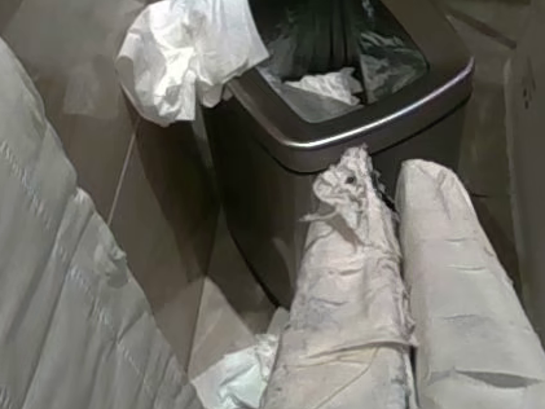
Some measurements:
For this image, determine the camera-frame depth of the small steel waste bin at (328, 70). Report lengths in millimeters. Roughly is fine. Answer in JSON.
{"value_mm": 808}

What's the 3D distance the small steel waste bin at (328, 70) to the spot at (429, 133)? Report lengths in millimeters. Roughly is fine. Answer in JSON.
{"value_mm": 203}

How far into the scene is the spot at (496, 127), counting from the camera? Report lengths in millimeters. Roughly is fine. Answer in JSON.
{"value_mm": 963}

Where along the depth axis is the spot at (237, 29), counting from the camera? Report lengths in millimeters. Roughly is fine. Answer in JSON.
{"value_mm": 617}

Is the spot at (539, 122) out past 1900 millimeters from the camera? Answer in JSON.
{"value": false}

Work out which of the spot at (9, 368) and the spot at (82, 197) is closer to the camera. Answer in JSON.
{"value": "spot at (9, 368)"}

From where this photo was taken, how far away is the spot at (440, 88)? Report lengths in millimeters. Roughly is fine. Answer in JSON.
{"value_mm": 605}

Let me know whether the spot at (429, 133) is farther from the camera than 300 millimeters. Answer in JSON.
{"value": true}

